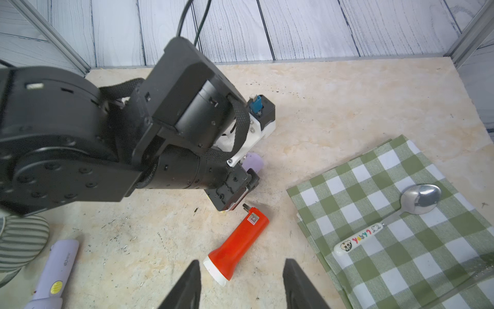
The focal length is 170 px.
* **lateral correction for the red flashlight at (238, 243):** Left.
